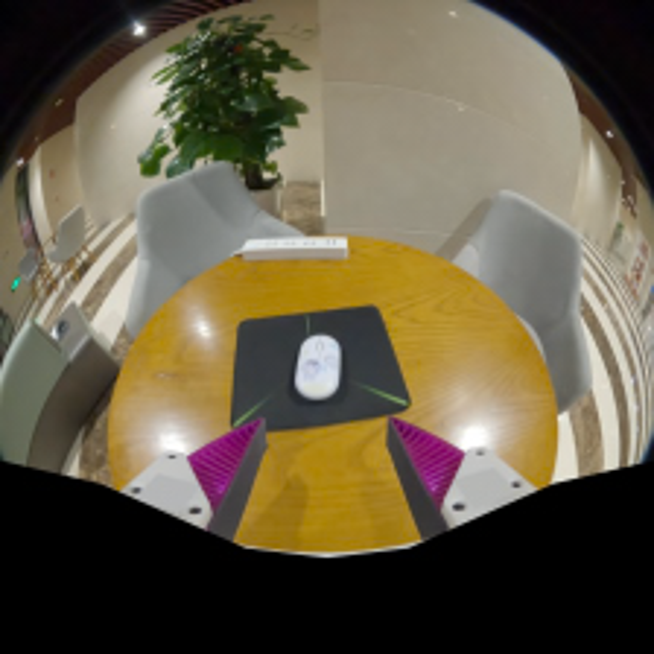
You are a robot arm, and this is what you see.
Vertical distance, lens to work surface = 12.8 in
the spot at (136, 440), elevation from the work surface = 0.0 in
